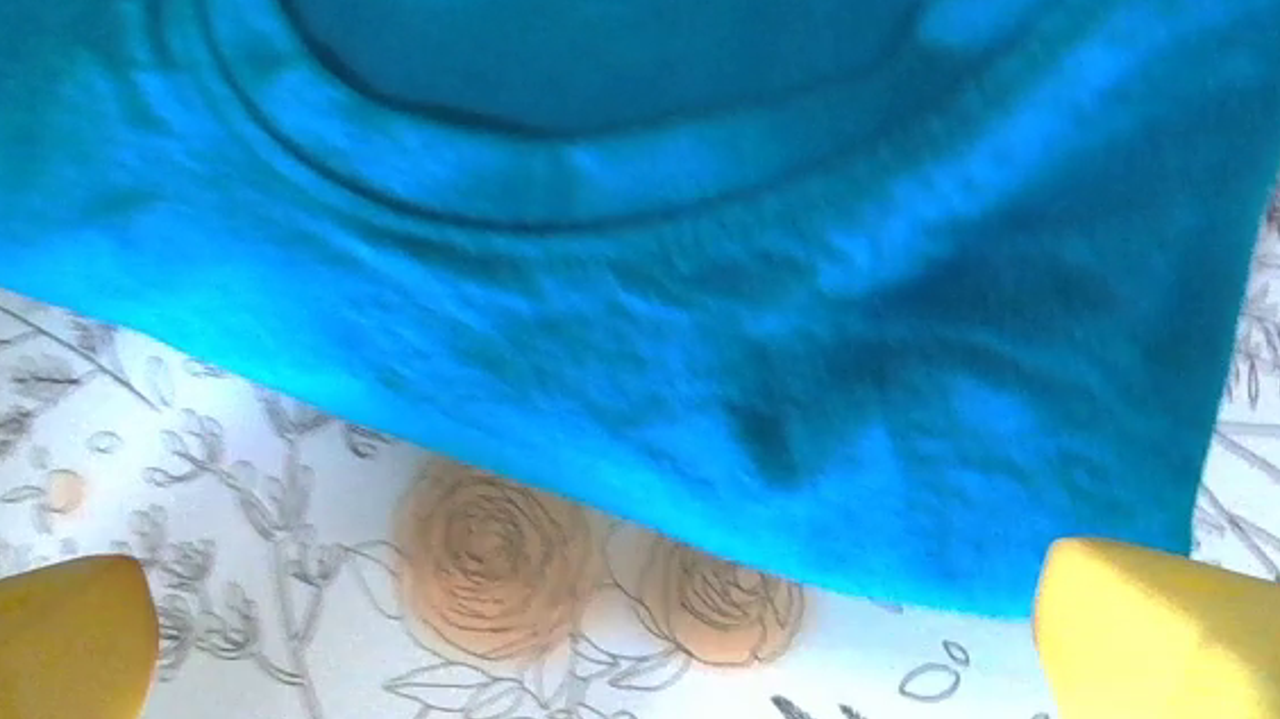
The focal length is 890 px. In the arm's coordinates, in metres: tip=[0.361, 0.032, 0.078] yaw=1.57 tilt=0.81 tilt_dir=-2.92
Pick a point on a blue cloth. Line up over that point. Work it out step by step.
Blue cloth: pixel (852, 298)
Going straight down, the gripper lands at: (671, 588)
Gap right in the picture ≈ 0.031 m
Gap up in the picture ≈ 0.037 m
Picture right, in the arm's axes = (cos(yaw), sin(yaw)) = (cos(1.57), sin(1.57)) = (0.001, 1.000)
Picture up, in the arm's axes = (-sin(yaw), cos(yaw)) = (-1.000, 0.001)
Move = gap right × picture right + gap up × picture up = 0.031 × (0.001, 1.000) + 0.037 × (-1.000, 0.001) = (-0.037, 0.031) m
New position = tip + move = (0.361, 0.032) + (-0.037, 0.031) = (0.324, 0.063) m
Distance to move = √((-0.037)² + 0.031²) = 0.048 m
Lined up already (within 0.02 m)? 0.048 ≥ 0.02, so no
